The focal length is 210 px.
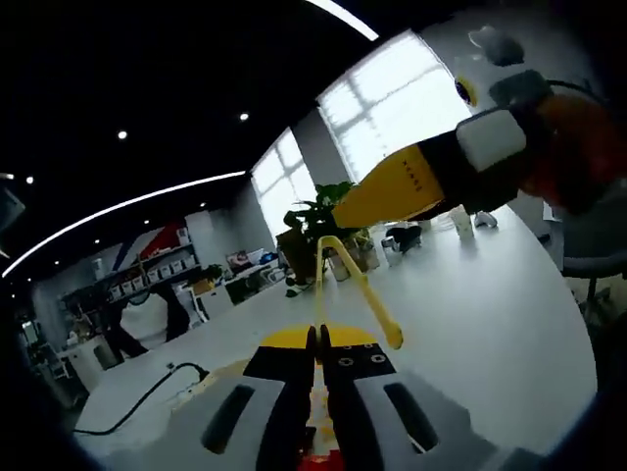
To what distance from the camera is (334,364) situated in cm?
7.4

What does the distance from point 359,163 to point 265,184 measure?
2409 millimetres

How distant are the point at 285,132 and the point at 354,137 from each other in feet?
5.152

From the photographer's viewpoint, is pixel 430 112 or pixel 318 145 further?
pixel 318 145

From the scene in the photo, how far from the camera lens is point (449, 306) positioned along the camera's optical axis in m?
0.286

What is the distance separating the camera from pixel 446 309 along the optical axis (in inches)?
11.01

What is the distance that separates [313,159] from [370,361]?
328.2cm

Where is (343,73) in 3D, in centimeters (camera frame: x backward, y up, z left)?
(-228.5, 229.1, -34.6)

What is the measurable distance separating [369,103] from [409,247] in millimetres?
2300

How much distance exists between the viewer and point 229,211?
2.790 meters

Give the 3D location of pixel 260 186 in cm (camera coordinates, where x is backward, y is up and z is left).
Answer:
(-445.0, 104.5, 133.8)

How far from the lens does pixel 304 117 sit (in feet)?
9.968

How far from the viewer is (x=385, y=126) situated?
210.8 cm

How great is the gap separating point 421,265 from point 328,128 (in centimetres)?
280.6

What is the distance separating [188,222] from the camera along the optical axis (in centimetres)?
229.0

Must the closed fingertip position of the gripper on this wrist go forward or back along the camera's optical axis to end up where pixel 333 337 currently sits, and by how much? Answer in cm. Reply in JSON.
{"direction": "back", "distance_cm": 2.6}

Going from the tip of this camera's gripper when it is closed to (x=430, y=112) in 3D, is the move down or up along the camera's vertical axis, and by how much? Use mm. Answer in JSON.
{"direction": "up", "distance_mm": 1333}

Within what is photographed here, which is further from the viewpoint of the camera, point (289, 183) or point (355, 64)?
point (289, 183)

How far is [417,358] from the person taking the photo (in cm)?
19.3

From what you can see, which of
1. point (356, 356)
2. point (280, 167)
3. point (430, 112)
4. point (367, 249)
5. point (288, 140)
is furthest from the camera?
point (280, 167)

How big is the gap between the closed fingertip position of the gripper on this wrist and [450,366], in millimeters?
190

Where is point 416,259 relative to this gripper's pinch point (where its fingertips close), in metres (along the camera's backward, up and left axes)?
(-0.412, -0.024, -0.280)

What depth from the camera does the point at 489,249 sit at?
452 mm

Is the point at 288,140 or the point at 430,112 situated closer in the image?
the point at 430,112

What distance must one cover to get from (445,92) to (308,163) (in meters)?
2.324

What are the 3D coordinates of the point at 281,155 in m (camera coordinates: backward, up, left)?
(-3.679, 1.473, 0.714)

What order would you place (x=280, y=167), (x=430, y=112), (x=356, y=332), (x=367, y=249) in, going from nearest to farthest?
(x=356, y=332) < (x=367, y=249) < (x=430, y=112) < (x=280, y=167)
